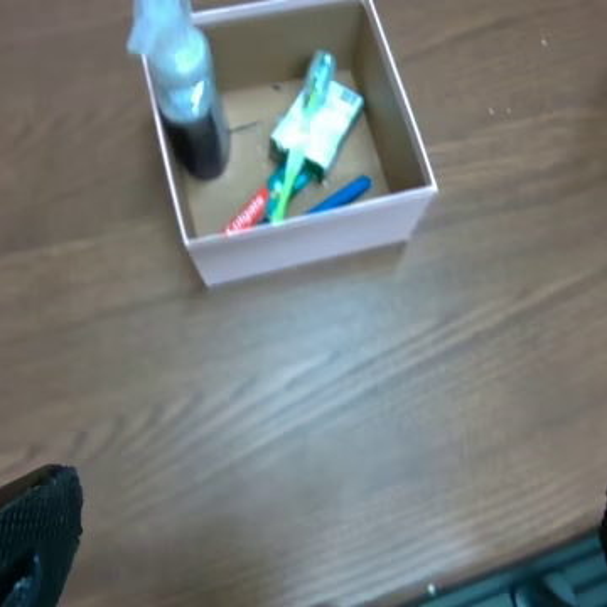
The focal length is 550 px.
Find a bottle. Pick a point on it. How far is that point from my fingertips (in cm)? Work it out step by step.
Where the fingertips would meet: pixel (332, 499), depth ≈ 9.5 cm
Bottle: pixel (171, 42), depth ≈ 36.0 cm
Ahead = object depth − fingertip depth = 36.0 − 9.5 = 26.5 cm
Right of the fingertips ≈ -11.0 cm
Down from the fingertips ≈ -20.7 cm
Total distance = √(ahead² + right² + down²) = √(26.5² + (-11.0)² + (-20.7)²) = 35.4 cm
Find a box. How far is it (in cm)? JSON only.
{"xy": [267, 34], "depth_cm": 45.5}
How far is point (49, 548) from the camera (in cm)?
8.6
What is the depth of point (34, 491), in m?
0.083
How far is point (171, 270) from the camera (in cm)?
47.2
